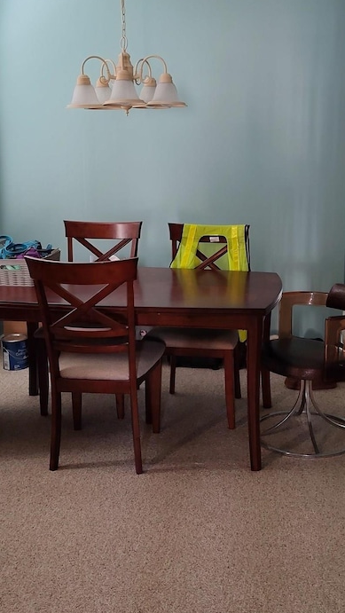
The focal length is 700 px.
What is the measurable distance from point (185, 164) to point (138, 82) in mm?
1252

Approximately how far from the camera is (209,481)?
9.90 ft

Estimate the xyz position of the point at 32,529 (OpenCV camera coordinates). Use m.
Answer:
(-0.53, 0.84, 2.70)

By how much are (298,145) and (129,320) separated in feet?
7.18

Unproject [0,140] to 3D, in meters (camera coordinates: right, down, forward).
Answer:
(-1.20, -1.16, 4.93)

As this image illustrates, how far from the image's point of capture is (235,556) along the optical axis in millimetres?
2483

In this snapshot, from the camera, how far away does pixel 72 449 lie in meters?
3.38

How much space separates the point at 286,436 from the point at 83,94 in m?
1.91

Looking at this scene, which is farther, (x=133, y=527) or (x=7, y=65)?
(x=7, y=65)

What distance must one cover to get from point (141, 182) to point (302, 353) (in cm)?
203

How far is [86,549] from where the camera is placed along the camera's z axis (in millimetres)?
2554

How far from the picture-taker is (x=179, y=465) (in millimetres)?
3171

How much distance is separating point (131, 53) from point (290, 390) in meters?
2.45

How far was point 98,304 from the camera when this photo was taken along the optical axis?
9.91 feet

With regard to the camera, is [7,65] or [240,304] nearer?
[240,304]

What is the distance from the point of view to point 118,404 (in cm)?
368

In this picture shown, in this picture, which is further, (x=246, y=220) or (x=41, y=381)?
(x=246, y=220)

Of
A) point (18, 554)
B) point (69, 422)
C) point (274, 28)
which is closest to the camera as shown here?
point (18, 554)

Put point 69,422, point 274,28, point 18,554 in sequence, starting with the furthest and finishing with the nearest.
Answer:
point 274,28
point 69,422
point 18,554

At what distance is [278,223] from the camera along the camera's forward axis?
4.65 meters

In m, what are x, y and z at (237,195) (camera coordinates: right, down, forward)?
(0.44, -0.75, 4.68)

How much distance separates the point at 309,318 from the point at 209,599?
9.08 feet

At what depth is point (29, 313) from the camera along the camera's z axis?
124 inches
